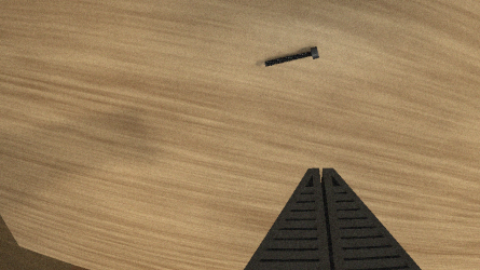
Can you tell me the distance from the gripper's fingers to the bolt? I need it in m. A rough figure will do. 0.07
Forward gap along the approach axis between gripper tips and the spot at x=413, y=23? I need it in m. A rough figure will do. 0.08
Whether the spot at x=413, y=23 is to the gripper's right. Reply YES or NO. YES
